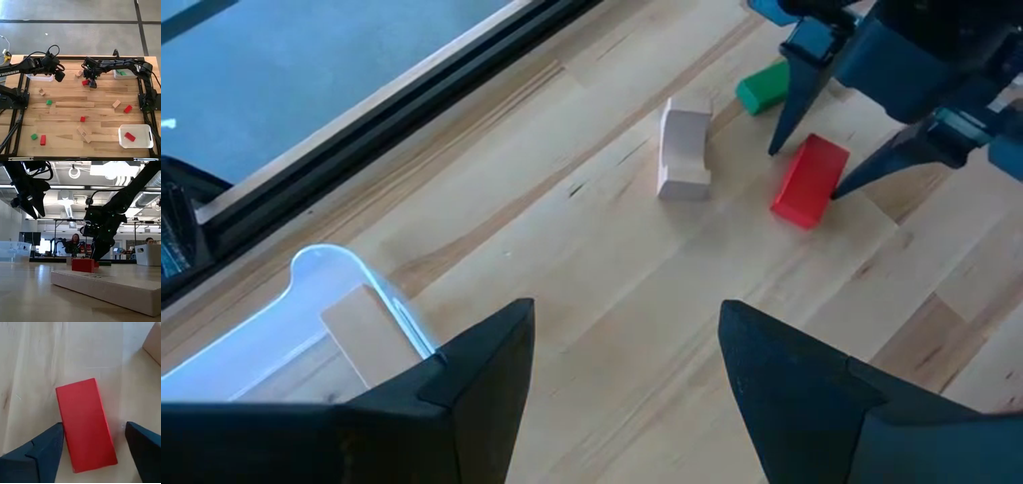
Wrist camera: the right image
The three-part move needed to put the fingertips on the tan arch block @ <683, 149> is five centimetres right, two centimetres up and twenty-one centimetres forward.
Moving straight along its axis, the tool tip reaches the level of the green block @ <764, 88> after twenty-four centimetres.
To point right at the green block @ <764, 88>, I need to shift eleven centimetres right and six centimetres up.
